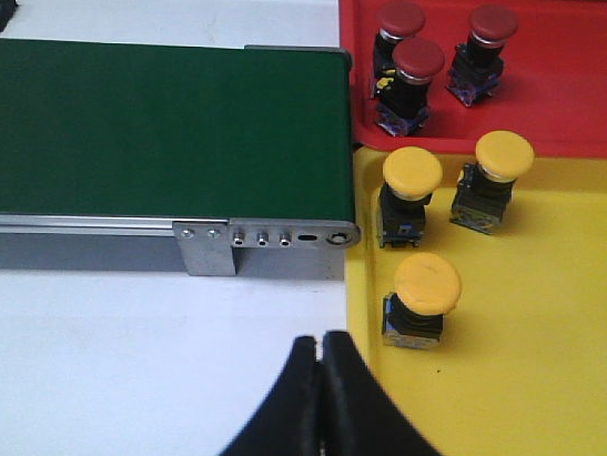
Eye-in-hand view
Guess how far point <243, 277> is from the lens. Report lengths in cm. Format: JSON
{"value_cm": 38.7}
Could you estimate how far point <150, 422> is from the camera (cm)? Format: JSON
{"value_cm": 33.4}
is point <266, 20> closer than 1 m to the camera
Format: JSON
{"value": true}
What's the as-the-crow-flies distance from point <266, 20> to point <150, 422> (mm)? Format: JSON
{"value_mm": 380}
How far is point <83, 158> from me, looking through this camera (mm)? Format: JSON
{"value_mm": 349}
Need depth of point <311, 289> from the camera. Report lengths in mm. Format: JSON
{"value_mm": 384}
